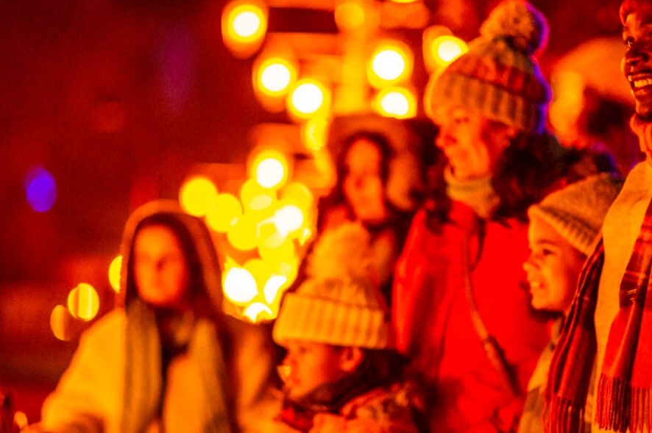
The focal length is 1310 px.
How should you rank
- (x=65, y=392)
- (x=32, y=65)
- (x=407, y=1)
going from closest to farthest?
(x=65, y=392), (x=407, y=1), (x=32, y=65)

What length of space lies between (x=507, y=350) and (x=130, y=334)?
1637mm

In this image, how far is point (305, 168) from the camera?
16.7 m

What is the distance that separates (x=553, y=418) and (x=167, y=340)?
7.58 feet

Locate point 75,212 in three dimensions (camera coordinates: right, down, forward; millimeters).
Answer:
(-5861, -102, 30806)

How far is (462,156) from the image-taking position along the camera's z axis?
4226 millimetres

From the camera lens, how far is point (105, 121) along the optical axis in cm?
3026

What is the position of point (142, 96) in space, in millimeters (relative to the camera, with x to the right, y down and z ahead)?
(-4716, -3081, 33840)

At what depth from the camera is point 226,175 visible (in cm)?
2195

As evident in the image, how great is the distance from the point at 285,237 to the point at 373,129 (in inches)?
377

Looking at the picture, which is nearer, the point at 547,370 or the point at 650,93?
the point at 650,93

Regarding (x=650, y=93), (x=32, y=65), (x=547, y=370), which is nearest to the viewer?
(x=650, y=93)

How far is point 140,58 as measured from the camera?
112ft

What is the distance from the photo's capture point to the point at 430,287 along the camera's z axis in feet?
13.8

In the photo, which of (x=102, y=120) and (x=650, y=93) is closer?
(x=650, y=93)

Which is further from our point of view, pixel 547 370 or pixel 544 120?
pixel 544 120

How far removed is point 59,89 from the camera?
29.0 m

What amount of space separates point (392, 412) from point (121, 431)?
55.4 inches

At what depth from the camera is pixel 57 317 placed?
24.8 m

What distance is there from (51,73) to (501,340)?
26165 mm

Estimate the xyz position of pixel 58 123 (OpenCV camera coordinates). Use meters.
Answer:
(-5.79, -2.01, 28.55)

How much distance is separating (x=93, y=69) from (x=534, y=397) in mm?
27948

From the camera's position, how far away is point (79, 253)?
2927 cm
